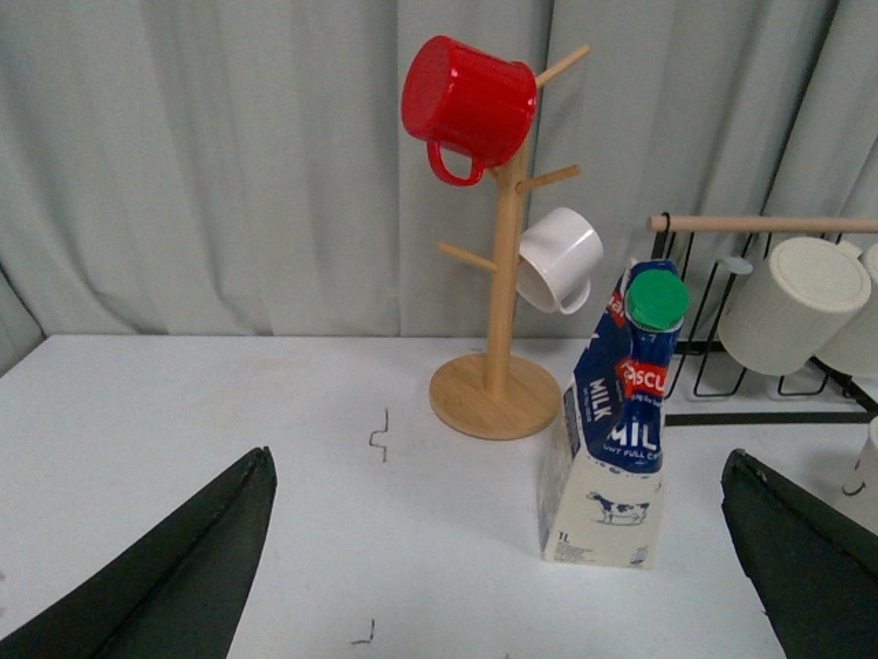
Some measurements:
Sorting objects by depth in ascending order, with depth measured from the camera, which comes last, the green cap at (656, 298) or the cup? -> the cup
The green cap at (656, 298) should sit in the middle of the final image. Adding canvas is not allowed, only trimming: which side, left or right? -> left
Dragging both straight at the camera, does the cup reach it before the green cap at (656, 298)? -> no
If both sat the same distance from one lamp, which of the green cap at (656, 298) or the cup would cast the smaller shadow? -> the green cap
